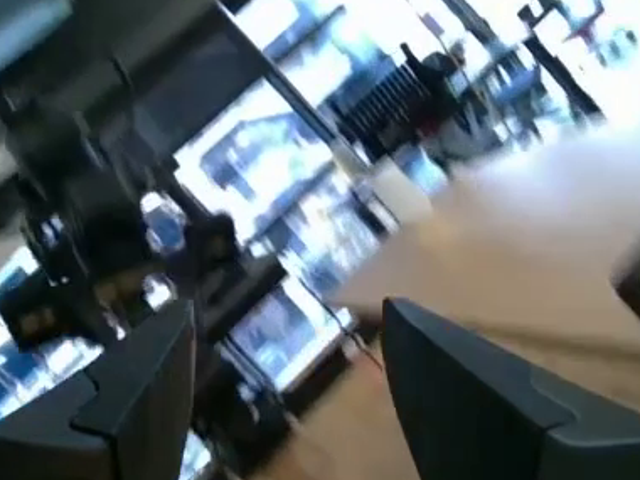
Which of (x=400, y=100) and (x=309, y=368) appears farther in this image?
(x=400, y=100)

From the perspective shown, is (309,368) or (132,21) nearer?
(309,368)

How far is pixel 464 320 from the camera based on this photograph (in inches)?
12.30

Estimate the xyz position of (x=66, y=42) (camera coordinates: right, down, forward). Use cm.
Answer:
(-160.9, -125.5, 324.0)

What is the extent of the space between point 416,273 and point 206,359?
16.88 inches

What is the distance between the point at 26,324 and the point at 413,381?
368mm

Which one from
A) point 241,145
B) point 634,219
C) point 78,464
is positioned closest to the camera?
point 78,464

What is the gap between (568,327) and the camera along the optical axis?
23.8 cm

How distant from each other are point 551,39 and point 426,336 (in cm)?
394.5

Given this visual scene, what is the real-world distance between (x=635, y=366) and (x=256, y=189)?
11.912 ft

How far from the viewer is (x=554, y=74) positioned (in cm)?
337.9

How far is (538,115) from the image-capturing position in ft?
12.01

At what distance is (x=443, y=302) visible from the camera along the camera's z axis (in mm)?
347

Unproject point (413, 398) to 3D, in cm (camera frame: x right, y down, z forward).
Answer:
(1.5, 2.6, 9.4)

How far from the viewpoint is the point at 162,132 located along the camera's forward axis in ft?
11.48

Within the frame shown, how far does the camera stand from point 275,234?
382.8cm

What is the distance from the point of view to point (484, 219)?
16.46 inches

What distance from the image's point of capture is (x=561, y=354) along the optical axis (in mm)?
243

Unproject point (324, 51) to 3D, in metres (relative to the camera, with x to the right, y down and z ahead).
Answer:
(0.018, -1.260, 3.638)

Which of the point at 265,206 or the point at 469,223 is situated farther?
the point at 265,206

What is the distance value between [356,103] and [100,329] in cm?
223.0

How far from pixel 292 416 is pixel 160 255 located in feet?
1.37

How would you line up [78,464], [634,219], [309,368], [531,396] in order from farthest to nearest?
1. [309,368]
2. [634,219]
3. [531,396]
4. [78,464]
